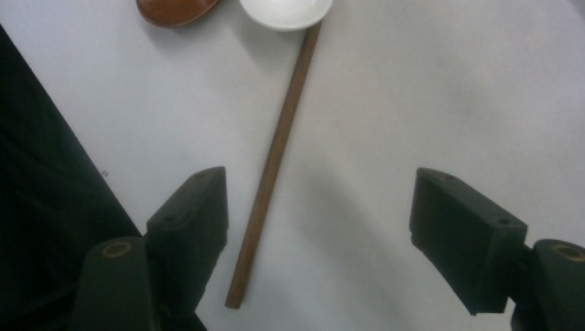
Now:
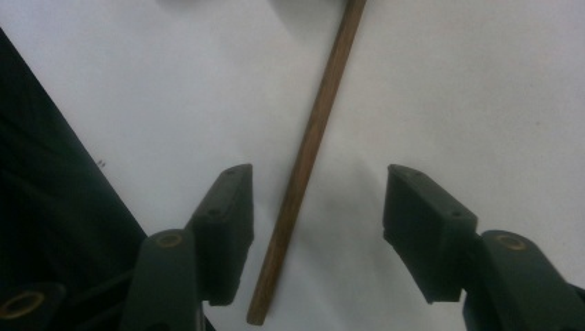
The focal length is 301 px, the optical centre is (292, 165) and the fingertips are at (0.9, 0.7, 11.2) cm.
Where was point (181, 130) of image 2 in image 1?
[171, 144]
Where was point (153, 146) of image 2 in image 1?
[148, 158]
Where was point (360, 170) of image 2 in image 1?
[322, 174]
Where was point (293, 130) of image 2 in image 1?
[263, 142]
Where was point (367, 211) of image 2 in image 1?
[339, 210]
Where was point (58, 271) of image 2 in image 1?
[57, 278]
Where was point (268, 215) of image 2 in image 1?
[243, 214]
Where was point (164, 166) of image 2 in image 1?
[157, 174]
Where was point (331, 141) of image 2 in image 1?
[294, 151]
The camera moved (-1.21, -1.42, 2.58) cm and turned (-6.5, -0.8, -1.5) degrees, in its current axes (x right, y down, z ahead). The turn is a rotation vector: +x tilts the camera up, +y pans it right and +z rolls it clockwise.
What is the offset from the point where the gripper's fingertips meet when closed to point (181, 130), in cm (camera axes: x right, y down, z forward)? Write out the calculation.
In image 1: (171, 144)
Lens distortion: small
With the camera's turn undone = (171, 144) rotated by (6.5, 0.8, 1.5) degrees = (175, 106)
Disparity in y = 106 - 130 = -24 px
Pixels from centre = 106 - 165 = -59 px
Depth = (focal length × move down - pixels from centre × move ahead) / disparity = (301 × (-1.42) - (-59) × 2.58) / (-24) = (-427.42 - (-152.22)) / (-24) = -275.2 / (-24) = 11.5 cm
Right of the camera = (x - centre x) × depth / focal length = (181 - 292) × 11.5 / 301 = -4.2 cm
Down from the camera = (y - centre y) × depth / focal length = (130 - 165) × 11.5 / 301 = -1.3 cm
Offset = (right, down, depth) - fingertips = (-4.2, -1.3, 11.5) - (0.9, 0.7, 11.2) = (-5.1, -2.0, 0.3) cm
Would closing now pinch that exact spot? no
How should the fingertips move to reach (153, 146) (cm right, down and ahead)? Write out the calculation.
In image 1: (148, 158)
Lens distortion: small
With the camera's turn undone = (148, 158) rotated by (6.5, 0.8, 1.5) degrees = (152, 120)
Disparity in y = 120 - 146 = -26 px
Pixels from centre = 120 - 165 = -45 px
Depth = (focal length × move down - pixels from centre × move ahead) / disparity = (301 × (-1.42) - (-45) × 2.58) / (-26) = (-427.42 - (-116.1)) / (-26) = -311.32 / (-26) = 12.0 cm
Right of the camera = (x - centre x) × depth / focal length = (153 - 292) × 12.0 / 301 = -5.5 cm
Down from the camera = (y - centre y) × depth / focal length = (146 - 165) × 12.0 / 301 = -0.8 cm
Offset = (right, down, depth) - fingertips = (-5.5, -0.8, 12.0) - (0.9, 0.7, 11.2) = (-6.4, -1.5, 0.8) cm
Would closing now pinch that exact spot? no
